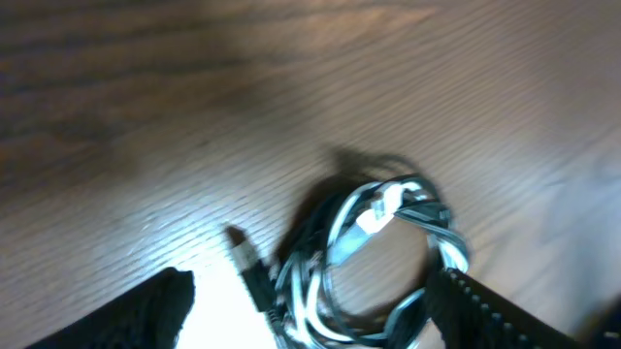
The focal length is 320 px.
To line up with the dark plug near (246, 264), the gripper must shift left.
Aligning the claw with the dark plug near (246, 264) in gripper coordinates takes 1.3 inches to the left and 1.5 inches down.
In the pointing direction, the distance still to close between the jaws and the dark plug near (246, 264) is 2.0 inches.
